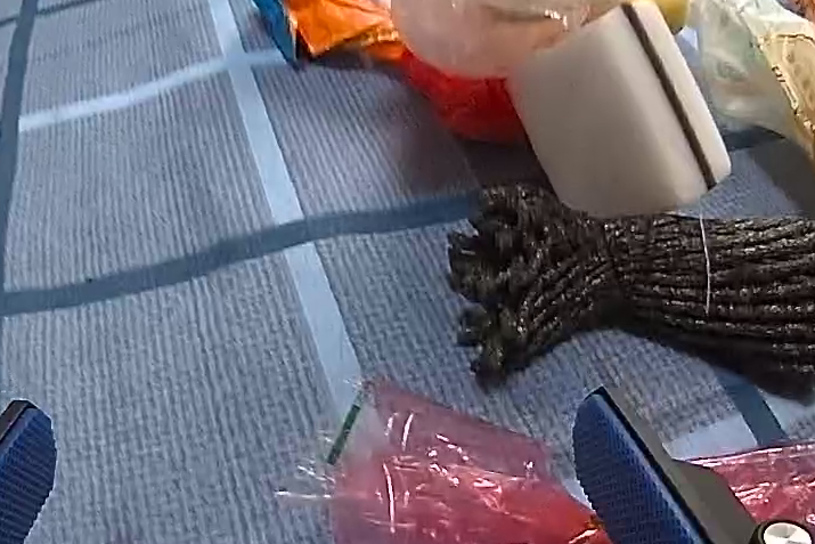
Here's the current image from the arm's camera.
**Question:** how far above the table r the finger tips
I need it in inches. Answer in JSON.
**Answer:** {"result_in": 1.9}

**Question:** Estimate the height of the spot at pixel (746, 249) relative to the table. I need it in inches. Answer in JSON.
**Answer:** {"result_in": 1.3}

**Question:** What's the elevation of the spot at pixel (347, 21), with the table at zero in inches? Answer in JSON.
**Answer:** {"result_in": 0.8}

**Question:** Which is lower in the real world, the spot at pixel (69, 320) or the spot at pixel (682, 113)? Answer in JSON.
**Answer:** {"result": "spot at pixel (69, 320)"}

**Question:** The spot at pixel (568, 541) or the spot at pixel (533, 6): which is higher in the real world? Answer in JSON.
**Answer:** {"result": "spot at pixel (533, 6)"}

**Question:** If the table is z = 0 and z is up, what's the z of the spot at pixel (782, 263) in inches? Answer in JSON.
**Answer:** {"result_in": 1.3}

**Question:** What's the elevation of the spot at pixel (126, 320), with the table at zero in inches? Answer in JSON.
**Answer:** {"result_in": 0.0}

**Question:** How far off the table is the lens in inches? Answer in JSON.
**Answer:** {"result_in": 6.5}

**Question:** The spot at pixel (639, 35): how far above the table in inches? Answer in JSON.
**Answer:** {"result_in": 2.6}

